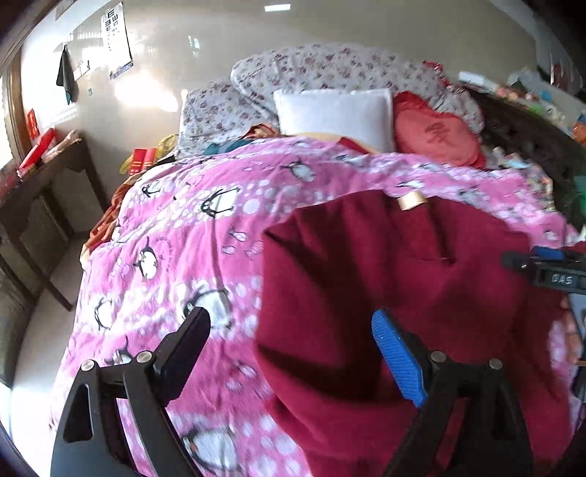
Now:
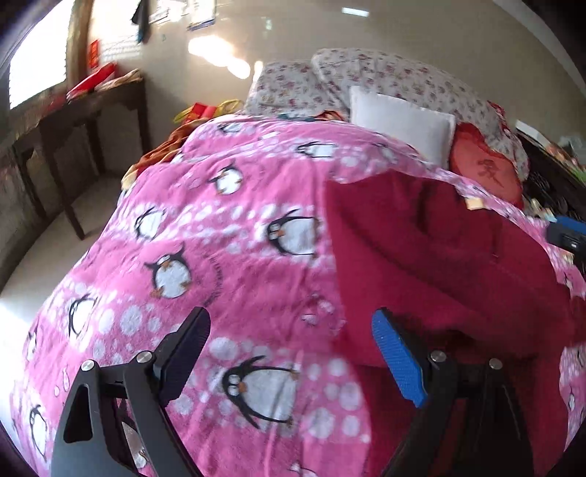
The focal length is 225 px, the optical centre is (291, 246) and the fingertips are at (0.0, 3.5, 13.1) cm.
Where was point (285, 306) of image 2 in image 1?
[210, 379]
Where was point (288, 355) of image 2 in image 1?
[222, 419]
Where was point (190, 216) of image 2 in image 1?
[129, 305]
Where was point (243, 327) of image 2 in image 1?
[181, 402]
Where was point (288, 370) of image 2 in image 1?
[225, 432]
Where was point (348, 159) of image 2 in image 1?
[251, 202]
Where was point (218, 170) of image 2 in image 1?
[139, 252]
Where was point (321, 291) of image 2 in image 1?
[240, 358]
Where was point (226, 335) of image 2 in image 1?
[172, 410]
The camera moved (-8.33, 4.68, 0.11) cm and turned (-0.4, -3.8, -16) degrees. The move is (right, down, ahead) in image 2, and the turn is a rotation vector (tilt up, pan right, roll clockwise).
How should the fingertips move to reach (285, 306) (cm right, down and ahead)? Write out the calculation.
Match in image 1: (210, 379)
Lens distortion: too large to triangulate
Depth by eye ≈ 16.6 cm
Right of the camera = (x - centre x) · depth / focal length = (285 - 291) · 16.6 / 225 = -0.4 cm
Down from the camera = (y - centre y) · depth / focal length = (306 - 246) · 16.6 / 225 = 4.4 cm
Offset = (right, down, depth) - fingertips = (-0.4, 4.4, 16.6) - (0.0, 3.5, 13.1) = (-0.4, 0.9, 3.5) cm
Between the fingers? no
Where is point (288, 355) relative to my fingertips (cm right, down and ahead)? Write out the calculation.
Match in image 1: (222, 419)
Lens distortion: too large to triangulate
Depth by eye ≈ 14.4 cm
Right of the camera ≈ -0.2 cm
Down from the camera ≈ 7.6 cm
Offset = (right, down, depth) - fingertips = (-0.2, 7.6, 14.4) - (0.0, 3.5, 13.1) = (-0.2, 4.1, 1.3) cm
Between the fingers? no
